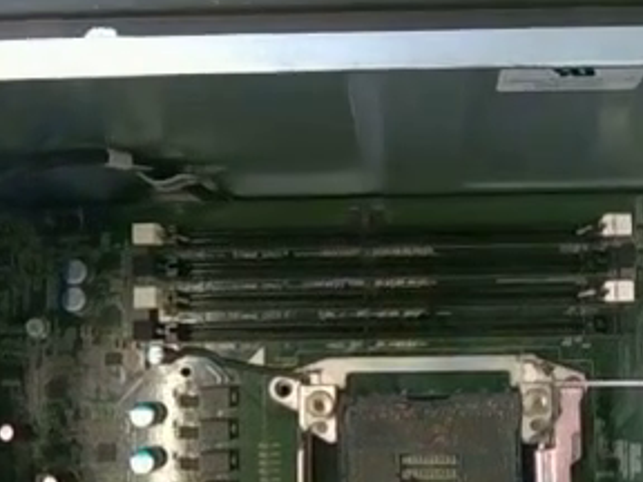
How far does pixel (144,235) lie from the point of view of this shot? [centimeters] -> Around 28.2 cm
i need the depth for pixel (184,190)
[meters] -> Around 0.298 m
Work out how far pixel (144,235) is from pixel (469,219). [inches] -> Around 4.1 in
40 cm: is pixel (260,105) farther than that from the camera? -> No
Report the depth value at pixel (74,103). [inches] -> Around 8.3 in
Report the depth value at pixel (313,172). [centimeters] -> Around 27.3 cm
